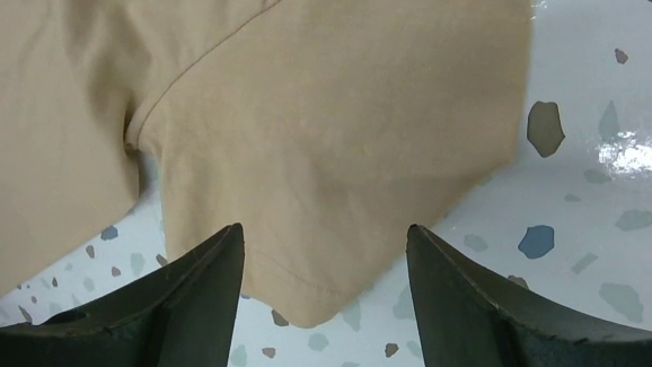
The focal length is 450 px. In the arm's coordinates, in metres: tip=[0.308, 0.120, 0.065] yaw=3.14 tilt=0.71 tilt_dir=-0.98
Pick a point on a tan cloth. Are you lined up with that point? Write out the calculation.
Tan cloth: at (315, 66)
Spot straight below the gripper: (380, 190)
Error right in the picture: about -0.030 m
Error up in the picture: about 0.052 m
Picture right, in the arm's axes = (cos(yaw), sin(yaw)) = (cos(3.14), sin(3.14)) = (-1.000, 0.002)
Picture up, in the arm's axes = (-sin(yaw), cos(yaw)) = (-0.002, -1.000)
Move = error right * picture right + error up * picture up = -0.030 * (-1.000, 0.002) + 0.052 * (-0.002, -1.000) = (0.030, -0.052) m
New position = tip + move = (0.308, 0.120) + (0.030, -0.052) = (0.338, 0.068) m
Distance to move = sqrt(0.030^2 + (-0.052)^2) = 0.060 m
Lined up (within 0.02 m)? 0.060 >= 0.02, so no
